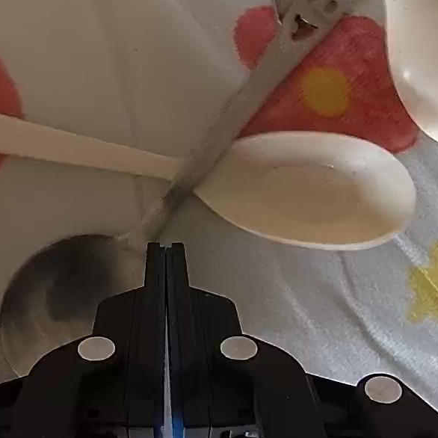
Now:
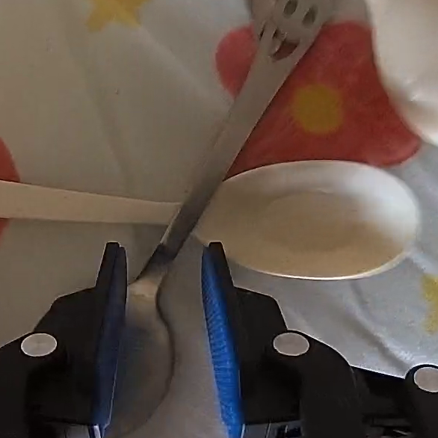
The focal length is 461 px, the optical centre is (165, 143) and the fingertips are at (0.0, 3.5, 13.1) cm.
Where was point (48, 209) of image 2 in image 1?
[51, 151]
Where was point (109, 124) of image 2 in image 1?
[124, 77]
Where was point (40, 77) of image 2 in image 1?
[60, 25]
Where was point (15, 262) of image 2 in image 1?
[7, 200]
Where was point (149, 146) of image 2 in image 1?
[160, 102]
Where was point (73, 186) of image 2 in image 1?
[80, 130]
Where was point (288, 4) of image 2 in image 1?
out of view
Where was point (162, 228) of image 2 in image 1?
[165, 183]
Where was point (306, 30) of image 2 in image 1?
[326, 18]
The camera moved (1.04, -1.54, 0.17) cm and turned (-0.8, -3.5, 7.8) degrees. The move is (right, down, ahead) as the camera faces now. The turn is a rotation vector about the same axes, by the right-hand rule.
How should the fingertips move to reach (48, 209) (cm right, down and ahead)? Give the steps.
In image 1: (51, 151)
Lens distortion: small
Without the rotation = (51, 151) rotated by (0.8, 3.5, -7.8) degrees = (82, 158)
Parallax in y = 158 - 209 = -51 px
Pixels from centre = 158 - 143 = 15 px
Depth = (focal length * move down - pixels from centre * move ahead) / parallax = (461 * (-1.54) - 15 * 0.17) / (-51) = (-709.94 - 2.55) / (-51) = -712.49 / (-51) = 14.0 cm
Right of the camera = (x - centre x) * depth / focal length = (48 - 165) * 14.0 / 461 = -3.6 cm
Down from the camera = (y - centre y) * depth / focal length = (209 - 143) * 14.0 / 461 = 2.0 cm
From the fingertips = (right, down, depth) - fingertips = (-3.6, 2.0, 14.0) - (0.0, 3.5, 13.1) = (-3.6, -1.5, 0.9) cm
Would the fingertips close on that exact spot? maybe
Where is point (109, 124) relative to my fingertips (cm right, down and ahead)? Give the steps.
In image 1: (124, 77)
Lens distortion: small
Without the rotation = (124, 77) rotated by (0.8, 3.5, -7.8) degrees = (143, 75)
Parallax in y = 75 - 124 = -49 px
Pixels from centre = 75 - 143 = -68 px
Depth = (focal length * move down - pixels from centre * move ahead) / parallax = (461 * (-1.54) - (-68) * 0.17) / (-49) = (-709.94 - (-11.56)) / (-49) = -698.38 / (-49) = 14.3 cm
Right of the camera = (x - centre x) * depth / focal length = (109 - 165) * 14.3 / 461 = -1.7 cm
Down from the camera = (y - centre y) * depth / focal length = (124 - 143) * 14.3 / 461 = -0.6 cm
From the fingertips = (right, down, depth) - fingertips = (-1.7, -0.6, 14.3) - (0.0, 3.5, 13.1) = (-1.7, -4.1, 1.2) cm
Would the fingertips close on that exact spot? no
